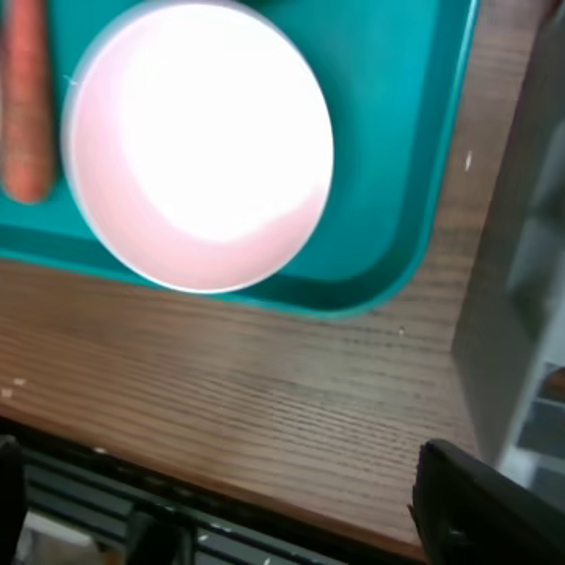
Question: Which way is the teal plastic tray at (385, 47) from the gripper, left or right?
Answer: Right.

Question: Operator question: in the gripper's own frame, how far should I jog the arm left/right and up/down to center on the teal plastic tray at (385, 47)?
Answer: Right by 7.1cm, up by 7.2cm.

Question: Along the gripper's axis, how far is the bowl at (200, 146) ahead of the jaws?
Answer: 17.7cm.

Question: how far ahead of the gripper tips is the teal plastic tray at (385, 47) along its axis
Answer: 16.8cm.

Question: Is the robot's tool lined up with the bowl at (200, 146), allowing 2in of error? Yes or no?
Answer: Yes.

